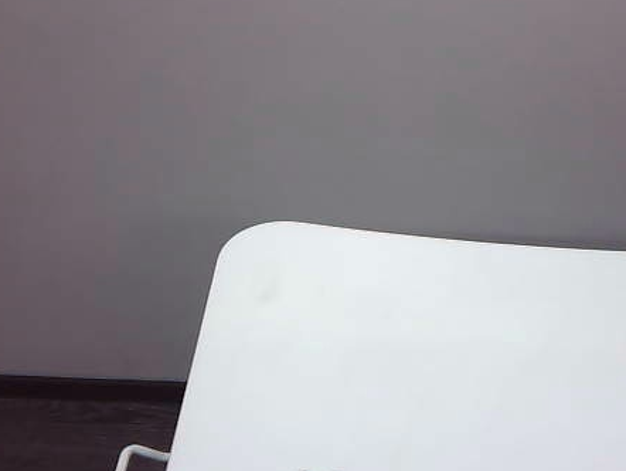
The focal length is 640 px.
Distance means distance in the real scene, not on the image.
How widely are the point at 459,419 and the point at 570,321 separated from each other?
121mm

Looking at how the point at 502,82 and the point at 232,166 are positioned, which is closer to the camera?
the point at 502,82

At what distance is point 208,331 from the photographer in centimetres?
42.1

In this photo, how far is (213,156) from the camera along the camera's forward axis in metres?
0.863

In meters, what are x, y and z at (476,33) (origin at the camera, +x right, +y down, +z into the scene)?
(0.184, -0.228, 0.715)

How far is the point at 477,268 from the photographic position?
0.473 meters

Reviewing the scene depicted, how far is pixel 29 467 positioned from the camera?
1.236 metres

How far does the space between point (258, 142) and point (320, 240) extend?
374 millimetres

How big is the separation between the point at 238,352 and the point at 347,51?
0.452 m

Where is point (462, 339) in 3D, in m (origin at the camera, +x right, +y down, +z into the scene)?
(0.099, 0.069, 0.417)

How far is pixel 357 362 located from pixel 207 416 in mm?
95

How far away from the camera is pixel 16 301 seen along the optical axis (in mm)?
1098

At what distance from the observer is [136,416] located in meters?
1.309

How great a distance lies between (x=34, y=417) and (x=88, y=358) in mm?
228

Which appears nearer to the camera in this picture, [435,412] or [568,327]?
[435,412]

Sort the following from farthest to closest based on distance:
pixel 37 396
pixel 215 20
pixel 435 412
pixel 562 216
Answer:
pixel 37 396 → pixel 562 216 → pixel 215 20 → pixel 435 412

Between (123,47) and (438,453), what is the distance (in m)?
0.613

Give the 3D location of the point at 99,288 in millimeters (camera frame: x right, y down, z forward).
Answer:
(-334, 84, 1060)

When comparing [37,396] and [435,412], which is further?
[37,396]

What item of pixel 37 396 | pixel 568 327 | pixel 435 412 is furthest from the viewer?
pixel 37 396

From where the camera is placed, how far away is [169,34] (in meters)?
0.758

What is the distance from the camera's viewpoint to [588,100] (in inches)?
29.61

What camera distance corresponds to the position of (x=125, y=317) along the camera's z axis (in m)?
1.105
